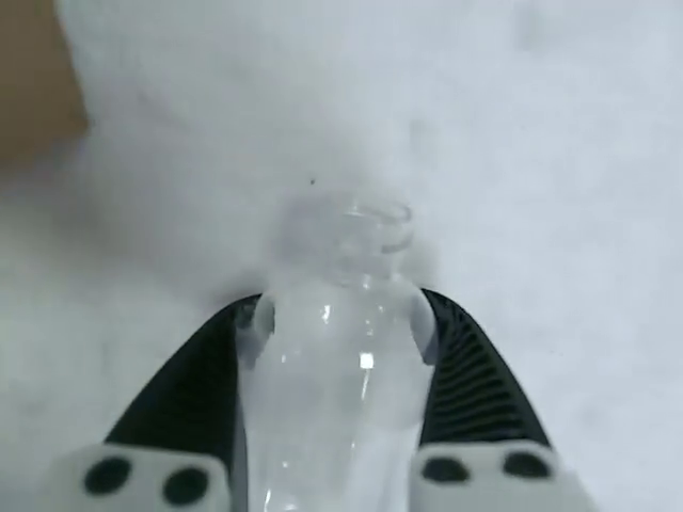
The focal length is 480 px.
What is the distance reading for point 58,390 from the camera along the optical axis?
158 mm

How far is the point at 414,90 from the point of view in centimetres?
12.1

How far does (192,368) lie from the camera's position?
10.0 cm

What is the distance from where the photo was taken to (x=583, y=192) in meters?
0.135

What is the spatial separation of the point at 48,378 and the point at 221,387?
0.095 metres

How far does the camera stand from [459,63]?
0.119 meters

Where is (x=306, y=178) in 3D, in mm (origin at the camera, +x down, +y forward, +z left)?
(-21, 130, 12)

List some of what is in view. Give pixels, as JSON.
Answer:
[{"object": "clear uncapped bottle", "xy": [347, 321]}]

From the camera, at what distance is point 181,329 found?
149 millimetres

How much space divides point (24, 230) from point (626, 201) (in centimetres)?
17.0

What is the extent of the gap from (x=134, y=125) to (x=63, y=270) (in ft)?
0.164

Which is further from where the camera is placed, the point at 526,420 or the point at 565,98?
the point at 565,98

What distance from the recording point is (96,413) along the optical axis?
162 millimetres

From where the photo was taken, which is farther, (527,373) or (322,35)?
(527,373)

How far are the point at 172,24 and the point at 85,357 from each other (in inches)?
4.11

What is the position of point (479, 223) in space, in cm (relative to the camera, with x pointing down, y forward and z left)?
(-0.9, 13.7, -3.7)

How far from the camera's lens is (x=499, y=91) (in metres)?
0.123
